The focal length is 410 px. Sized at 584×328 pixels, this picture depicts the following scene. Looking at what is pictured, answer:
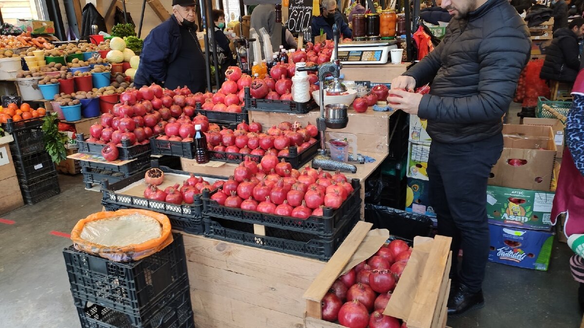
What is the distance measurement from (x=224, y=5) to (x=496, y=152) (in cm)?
1408

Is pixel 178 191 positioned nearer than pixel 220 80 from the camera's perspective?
Yes

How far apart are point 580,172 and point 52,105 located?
5895 millimetres

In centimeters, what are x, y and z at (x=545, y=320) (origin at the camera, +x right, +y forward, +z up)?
(158, 258, -97)

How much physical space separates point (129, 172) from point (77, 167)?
3.16 metres

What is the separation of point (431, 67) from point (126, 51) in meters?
6.04

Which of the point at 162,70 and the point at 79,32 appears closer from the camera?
the point at 162,70

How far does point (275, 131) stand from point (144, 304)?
1.37 m

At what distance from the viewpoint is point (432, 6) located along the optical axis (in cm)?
784

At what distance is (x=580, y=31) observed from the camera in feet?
19.9

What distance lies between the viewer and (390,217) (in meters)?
3.16

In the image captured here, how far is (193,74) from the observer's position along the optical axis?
4863 mm

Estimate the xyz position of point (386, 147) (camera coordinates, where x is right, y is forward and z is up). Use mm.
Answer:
(663, 2918, 116)

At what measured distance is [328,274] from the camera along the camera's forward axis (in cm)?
166

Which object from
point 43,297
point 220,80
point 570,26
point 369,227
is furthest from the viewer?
point 220,80

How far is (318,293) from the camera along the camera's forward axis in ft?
5.00

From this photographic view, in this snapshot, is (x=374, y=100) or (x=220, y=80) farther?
(x=220, y=80)

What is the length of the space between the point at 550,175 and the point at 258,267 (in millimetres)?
2223

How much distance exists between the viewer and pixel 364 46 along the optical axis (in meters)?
3.71

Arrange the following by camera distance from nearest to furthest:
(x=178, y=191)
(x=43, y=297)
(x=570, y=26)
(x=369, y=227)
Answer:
(x=369, y=227) < (x=178, y=191) < (x=43, y=297) < (x=570, y=26)

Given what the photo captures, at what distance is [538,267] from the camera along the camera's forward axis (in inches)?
121

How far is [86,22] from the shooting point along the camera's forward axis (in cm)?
910

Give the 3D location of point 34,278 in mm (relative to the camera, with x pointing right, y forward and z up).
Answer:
(-2042, 3287, -906)
